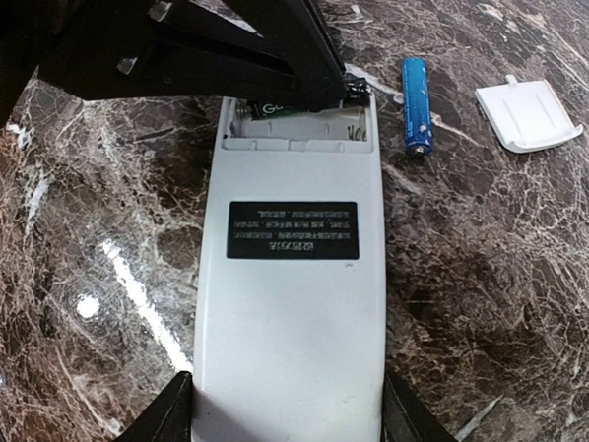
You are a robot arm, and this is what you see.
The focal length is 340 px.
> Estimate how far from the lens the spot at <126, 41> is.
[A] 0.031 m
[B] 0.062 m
[B] 0.062 m
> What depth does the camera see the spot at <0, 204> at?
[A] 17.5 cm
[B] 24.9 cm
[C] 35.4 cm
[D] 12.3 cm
[D] 12.3 cm
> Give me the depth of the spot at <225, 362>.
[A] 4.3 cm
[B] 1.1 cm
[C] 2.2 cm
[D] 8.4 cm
[D] 8.4 cm
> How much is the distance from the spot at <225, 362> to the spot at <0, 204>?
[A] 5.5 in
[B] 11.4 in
[A] 5.5 in
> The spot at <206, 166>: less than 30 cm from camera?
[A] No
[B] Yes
[B] Yes
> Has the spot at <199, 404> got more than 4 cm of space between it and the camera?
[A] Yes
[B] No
[A] Yes
